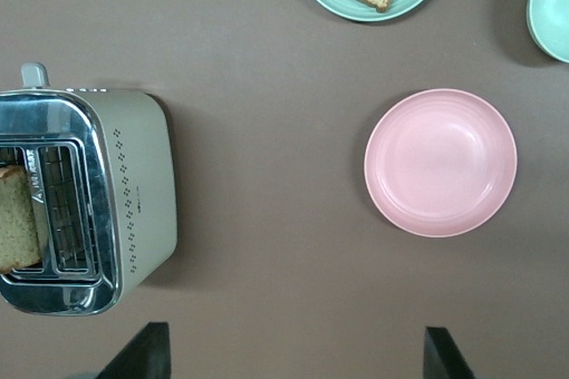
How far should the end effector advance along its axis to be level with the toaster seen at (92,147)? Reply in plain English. The fingertips would come level with the toaster seen at (92,147) after a forward move of 28.2 cm.
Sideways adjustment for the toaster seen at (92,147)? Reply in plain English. The lateral offset of the toaster seen at (92,147) from the gripper fingertips is 22.8 cm left.
